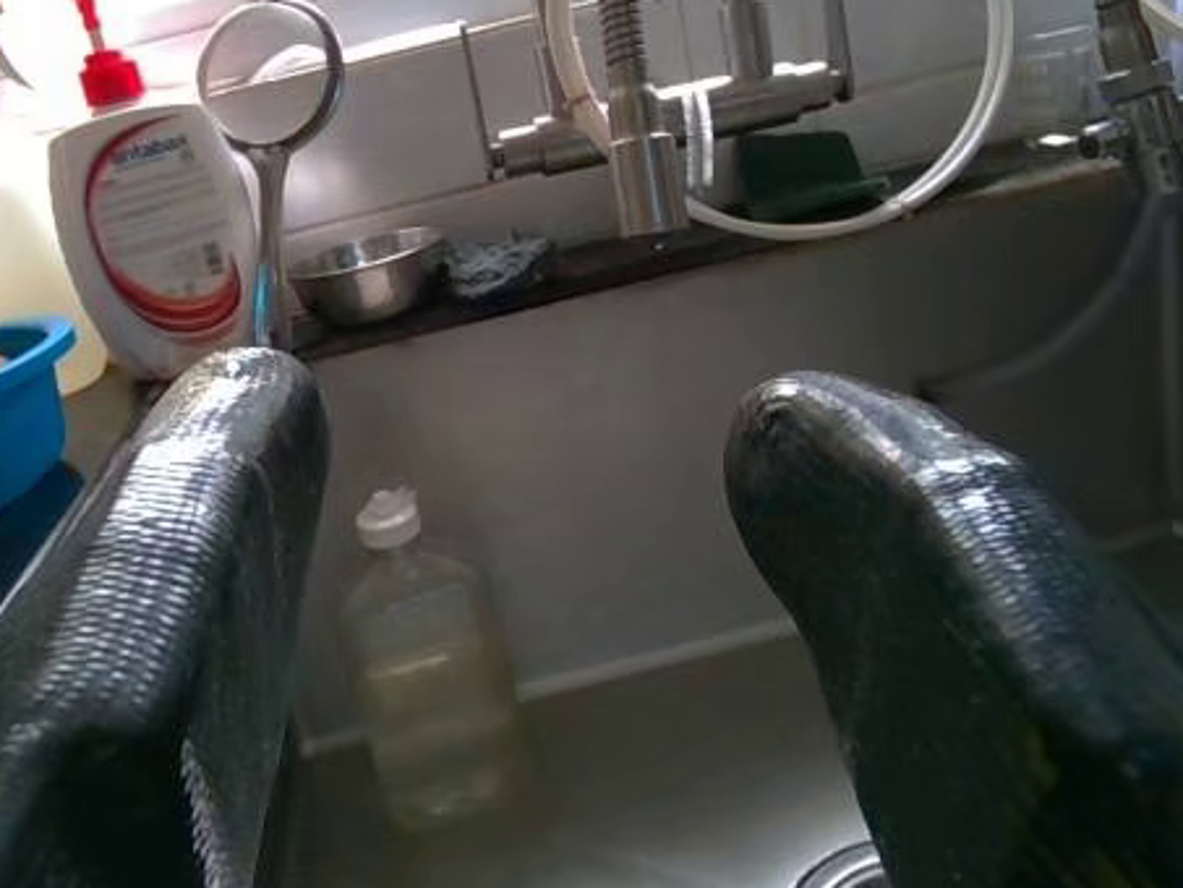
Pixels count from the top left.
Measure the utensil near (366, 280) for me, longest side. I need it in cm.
7.4 cm

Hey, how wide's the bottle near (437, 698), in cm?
7.4 cm

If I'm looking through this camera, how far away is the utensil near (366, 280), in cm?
52.0 cm

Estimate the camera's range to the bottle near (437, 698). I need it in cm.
50.5 cm

